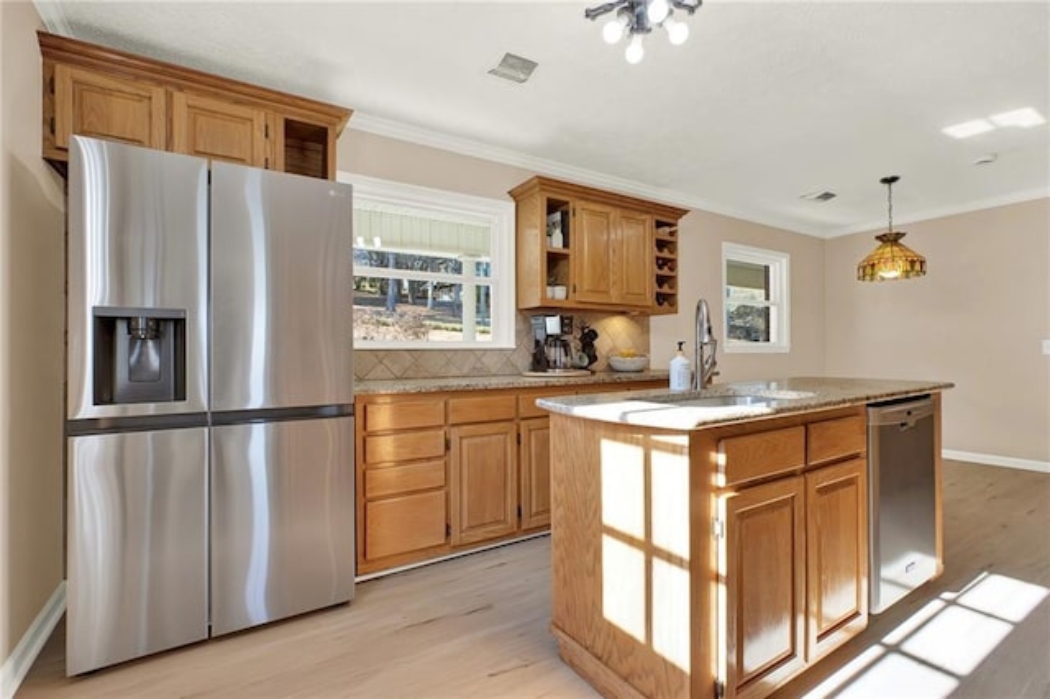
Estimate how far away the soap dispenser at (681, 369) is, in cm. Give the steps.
Opposite edges: (680, 341), (680, 391)
Physical size ≈ 22.8 cm
Size in the image = 391 - 341 = 50 px
Focal length ≈ 520 px
Depth = focal length * physical size / size in the image = 520 * 22.8 / 50 = 237.1 cm
